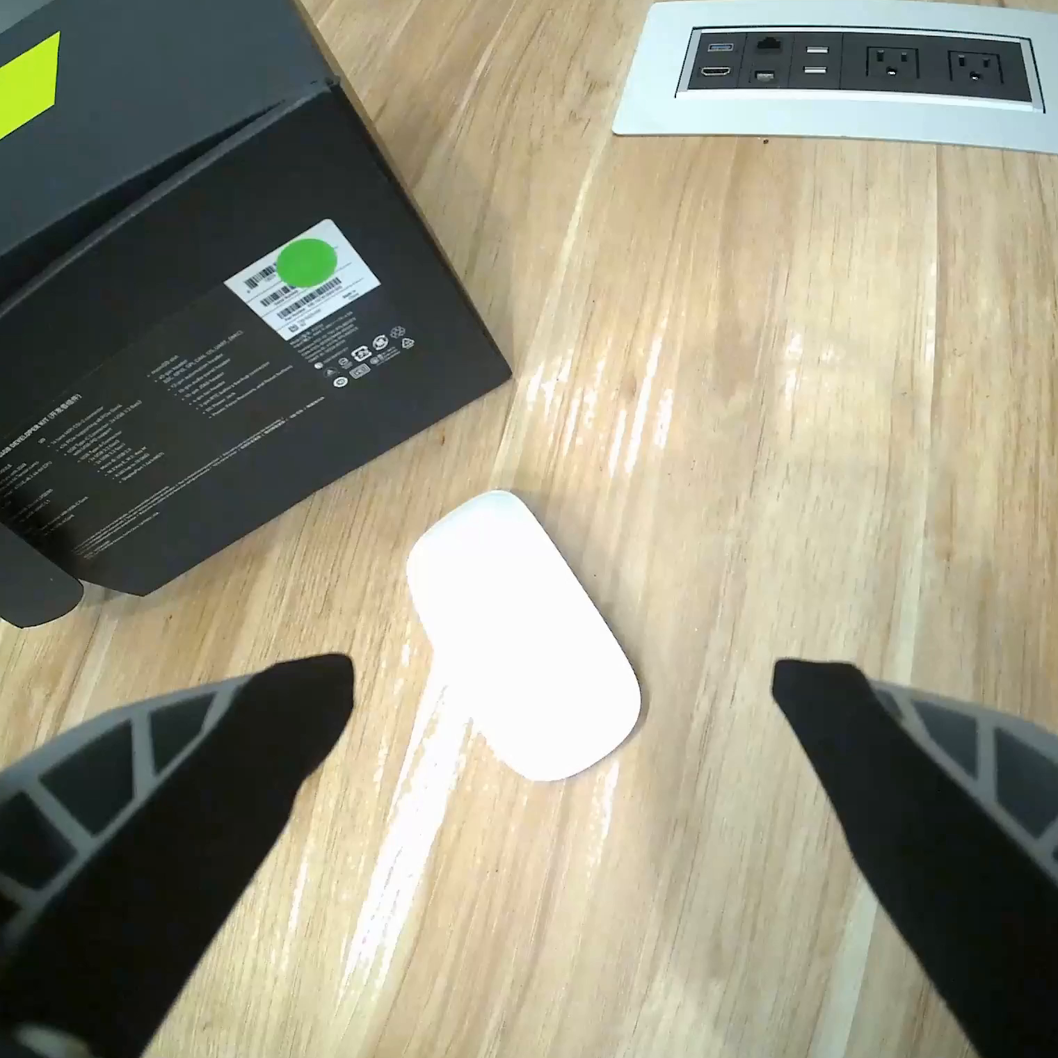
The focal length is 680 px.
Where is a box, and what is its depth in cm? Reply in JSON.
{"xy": [138, 291], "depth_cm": 18.2}
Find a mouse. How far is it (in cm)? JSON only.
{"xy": [540, 670], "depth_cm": 24.5}
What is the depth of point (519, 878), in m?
0.224
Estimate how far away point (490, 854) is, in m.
0.230
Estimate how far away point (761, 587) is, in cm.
24.2
